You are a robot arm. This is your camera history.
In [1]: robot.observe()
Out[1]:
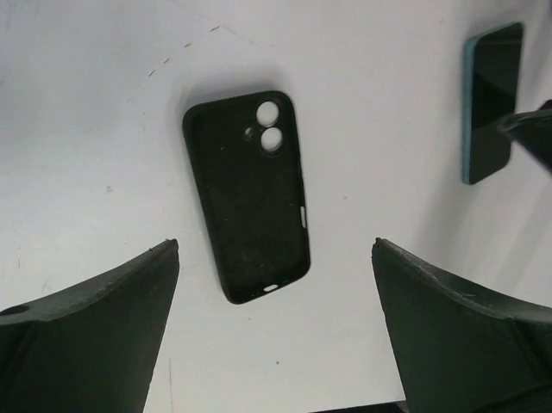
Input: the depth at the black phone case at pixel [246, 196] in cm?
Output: 24 cm
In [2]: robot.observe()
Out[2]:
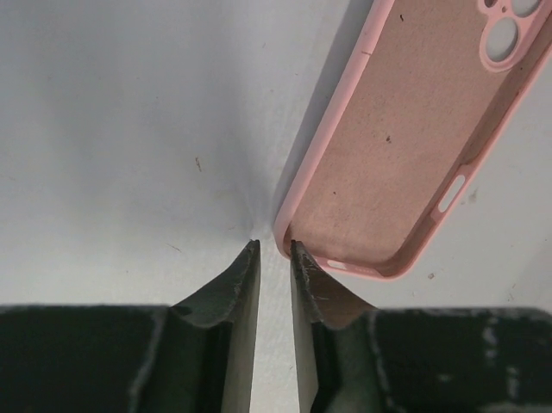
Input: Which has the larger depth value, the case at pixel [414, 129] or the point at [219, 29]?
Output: the case at pixel [414, 129]
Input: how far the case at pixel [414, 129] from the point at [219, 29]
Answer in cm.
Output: 9 cm
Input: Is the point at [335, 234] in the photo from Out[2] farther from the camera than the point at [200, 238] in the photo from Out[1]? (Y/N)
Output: N
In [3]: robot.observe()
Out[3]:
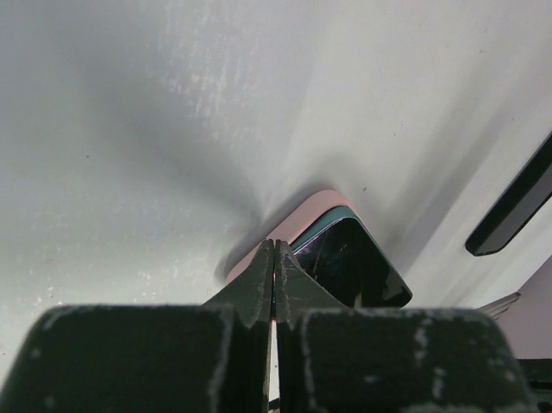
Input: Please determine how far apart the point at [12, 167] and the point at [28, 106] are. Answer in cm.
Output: 2 cm
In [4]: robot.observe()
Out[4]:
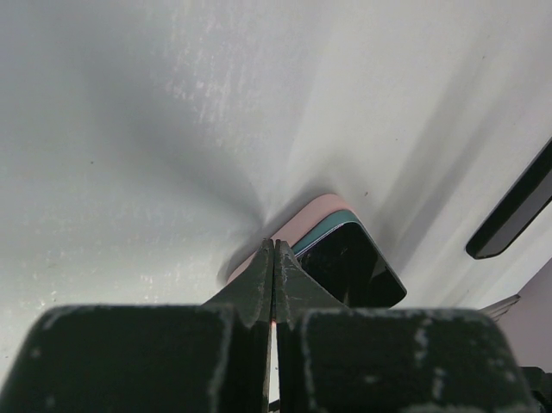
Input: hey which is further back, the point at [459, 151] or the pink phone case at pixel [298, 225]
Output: the point at [459, 151]
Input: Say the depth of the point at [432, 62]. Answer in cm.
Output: 15 cm
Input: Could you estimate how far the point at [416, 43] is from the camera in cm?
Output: 13 cm
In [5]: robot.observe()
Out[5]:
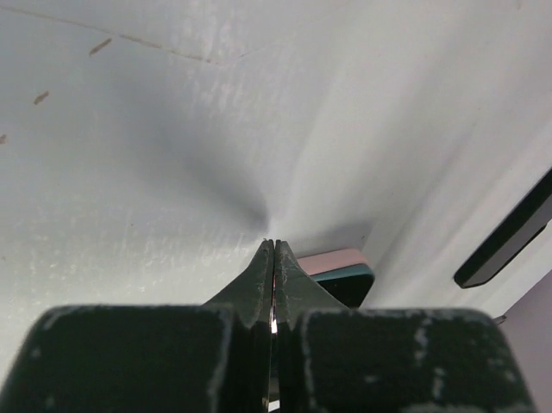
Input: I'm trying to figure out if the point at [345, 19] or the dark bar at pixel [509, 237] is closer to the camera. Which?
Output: the point at [345, 19]
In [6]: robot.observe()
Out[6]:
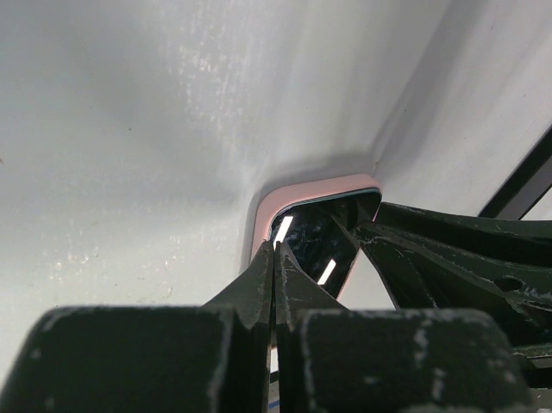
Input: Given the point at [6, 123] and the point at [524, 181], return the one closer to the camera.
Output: the point at [6, 123]
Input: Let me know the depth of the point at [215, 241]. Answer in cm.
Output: 17 cm
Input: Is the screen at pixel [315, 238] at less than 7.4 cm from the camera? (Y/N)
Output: N
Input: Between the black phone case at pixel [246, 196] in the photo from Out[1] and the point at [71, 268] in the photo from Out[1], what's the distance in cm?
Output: 12 cm
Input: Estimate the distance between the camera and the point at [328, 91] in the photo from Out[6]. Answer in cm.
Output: 14 cm
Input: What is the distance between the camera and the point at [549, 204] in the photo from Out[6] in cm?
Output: 40 cm
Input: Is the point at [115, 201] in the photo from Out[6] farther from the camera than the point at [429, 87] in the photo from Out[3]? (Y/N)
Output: N
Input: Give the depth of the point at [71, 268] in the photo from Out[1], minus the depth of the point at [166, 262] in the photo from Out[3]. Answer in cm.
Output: 6 cm
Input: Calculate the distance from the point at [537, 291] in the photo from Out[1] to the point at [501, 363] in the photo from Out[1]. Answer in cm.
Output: 60 cm
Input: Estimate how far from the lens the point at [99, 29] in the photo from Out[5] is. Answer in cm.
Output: 8 cm
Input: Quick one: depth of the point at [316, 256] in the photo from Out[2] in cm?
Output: 17 cm
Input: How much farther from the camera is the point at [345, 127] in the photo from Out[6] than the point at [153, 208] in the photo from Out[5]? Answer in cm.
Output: 4 cm
